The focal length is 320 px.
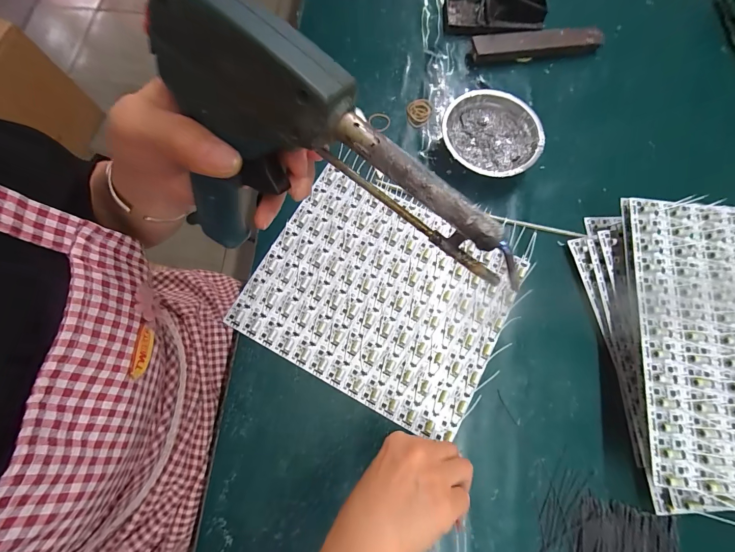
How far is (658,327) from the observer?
32.3 centimetres

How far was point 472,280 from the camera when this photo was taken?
39.1cm

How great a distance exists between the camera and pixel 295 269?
15.31 inches

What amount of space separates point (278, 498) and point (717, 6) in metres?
0.957

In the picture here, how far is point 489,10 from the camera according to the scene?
1.582 feet

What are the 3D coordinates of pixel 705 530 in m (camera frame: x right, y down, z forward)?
(0.487, 0.367, 0.459)

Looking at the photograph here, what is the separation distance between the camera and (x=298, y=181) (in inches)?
6.88

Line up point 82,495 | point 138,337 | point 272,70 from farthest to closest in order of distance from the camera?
1. point 138,337
2. point 82,495
3. point 272,70

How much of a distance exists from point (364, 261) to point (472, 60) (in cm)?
36.1

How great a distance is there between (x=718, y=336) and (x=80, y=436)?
1.808 ft

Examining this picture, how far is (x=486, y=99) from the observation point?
43.0 cm

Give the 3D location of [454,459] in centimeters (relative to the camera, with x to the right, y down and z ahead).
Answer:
(7.7, 16.3, 28.3)

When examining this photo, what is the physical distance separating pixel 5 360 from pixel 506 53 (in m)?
0.639

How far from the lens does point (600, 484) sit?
0.338 metres

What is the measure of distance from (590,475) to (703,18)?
0.733m

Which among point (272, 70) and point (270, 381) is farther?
point (270, 381)

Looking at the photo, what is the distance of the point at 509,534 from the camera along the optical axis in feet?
1.071

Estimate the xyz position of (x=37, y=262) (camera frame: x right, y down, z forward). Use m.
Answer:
(-0.218, -0.009, 0.212)

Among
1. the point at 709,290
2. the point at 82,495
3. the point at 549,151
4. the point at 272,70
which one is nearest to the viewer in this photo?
the point at 272,70

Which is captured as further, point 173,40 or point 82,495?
point 82,495

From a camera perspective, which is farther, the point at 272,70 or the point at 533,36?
the point at 533,36

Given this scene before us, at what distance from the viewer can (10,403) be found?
0.178 m

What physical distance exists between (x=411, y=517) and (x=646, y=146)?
661mm
